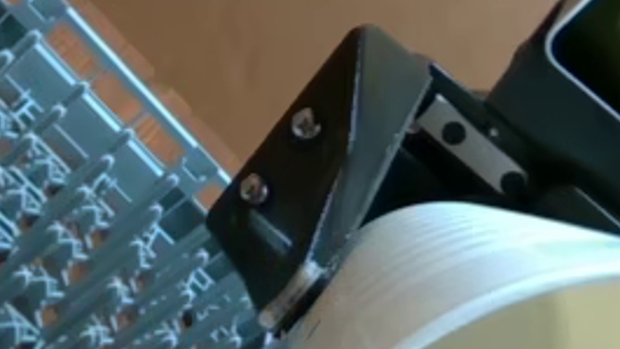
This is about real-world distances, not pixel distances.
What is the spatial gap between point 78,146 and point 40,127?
0.04 meters

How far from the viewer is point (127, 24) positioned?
0.90m

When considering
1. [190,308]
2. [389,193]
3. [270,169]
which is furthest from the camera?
[190,308]

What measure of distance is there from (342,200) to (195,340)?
48.6 cm

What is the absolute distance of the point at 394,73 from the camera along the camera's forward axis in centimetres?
16.8

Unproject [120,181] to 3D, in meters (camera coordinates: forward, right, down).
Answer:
(0.642, -0.163, 0.006)

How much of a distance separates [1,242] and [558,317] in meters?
0.47

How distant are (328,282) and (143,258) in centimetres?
51.3

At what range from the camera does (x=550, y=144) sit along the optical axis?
0.20 metres

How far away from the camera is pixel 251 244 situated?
0.498 feet

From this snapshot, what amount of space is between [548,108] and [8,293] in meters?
0.40

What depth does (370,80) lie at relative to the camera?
160 mm

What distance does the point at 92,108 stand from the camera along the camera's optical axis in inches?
24.91

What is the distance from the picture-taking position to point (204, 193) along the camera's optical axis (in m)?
0.66

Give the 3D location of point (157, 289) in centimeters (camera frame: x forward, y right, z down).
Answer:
(60.0, -12.2, 9.2)

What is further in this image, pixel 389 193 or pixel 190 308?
pixel 190 308

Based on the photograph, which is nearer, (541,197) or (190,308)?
(541,197)

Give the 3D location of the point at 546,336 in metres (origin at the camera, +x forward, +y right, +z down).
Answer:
(0.131, 0.040, 0.028)

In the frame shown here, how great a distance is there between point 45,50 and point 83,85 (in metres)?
0.04

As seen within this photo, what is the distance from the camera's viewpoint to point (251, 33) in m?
0.89

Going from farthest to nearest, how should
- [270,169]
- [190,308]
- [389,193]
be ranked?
[190,308], [389,193], [270,169]

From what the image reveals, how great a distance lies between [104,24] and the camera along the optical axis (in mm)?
876
